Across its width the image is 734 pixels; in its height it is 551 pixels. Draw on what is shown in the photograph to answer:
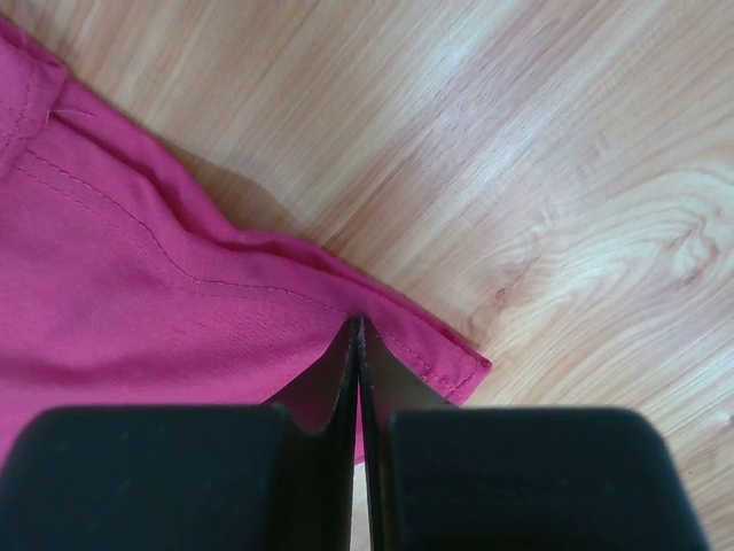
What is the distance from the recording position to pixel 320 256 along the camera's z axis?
0.137 m

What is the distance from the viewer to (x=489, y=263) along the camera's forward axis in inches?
5.54

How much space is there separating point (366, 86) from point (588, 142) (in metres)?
0.065

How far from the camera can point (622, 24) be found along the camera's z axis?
0.111 m

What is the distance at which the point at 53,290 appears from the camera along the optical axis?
0.140 m

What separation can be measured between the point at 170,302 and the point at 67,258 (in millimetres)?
33

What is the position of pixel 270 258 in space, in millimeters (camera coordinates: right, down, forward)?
(-28, -4, 137)

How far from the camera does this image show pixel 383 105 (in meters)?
0.119

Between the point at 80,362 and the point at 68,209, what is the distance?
5.6 centimetres

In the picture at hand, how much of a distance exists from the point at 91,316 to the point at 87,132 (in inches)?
2.36

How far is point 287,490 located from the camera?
3.5 cm

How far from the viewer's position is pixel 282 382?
0.523 feet

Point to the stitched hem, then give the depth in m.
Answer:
(265, 270), 0.139 m

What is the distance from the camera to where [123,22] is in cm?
10.8

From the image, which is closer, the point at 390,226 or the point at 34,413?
the point at 390,226

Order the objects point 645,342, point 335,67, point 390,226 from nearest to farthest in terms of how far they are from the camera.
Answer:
point 335,67
point 390,226
point 645,342

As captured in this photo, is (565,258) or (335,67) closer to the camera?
(335,67)

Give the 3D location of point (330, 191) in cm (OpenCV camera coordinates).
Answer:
(-0.9, -2.4, 12.9)
